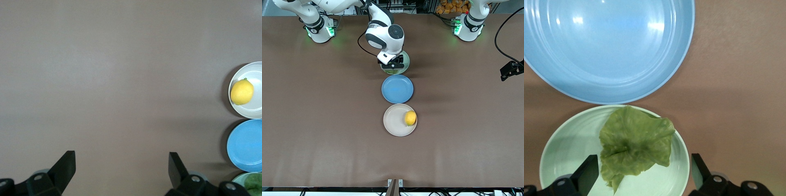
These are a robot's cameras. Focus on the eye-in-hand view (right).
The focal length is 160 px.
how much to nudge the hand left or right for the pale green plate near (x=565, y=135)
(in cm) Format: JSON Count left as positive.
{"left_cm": 10.8}
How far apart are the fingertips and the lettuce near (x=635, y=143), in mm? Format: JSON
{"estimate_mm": 21}
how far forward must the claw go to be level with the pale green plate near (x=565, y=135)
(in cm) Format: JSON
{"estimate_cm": 4.4}
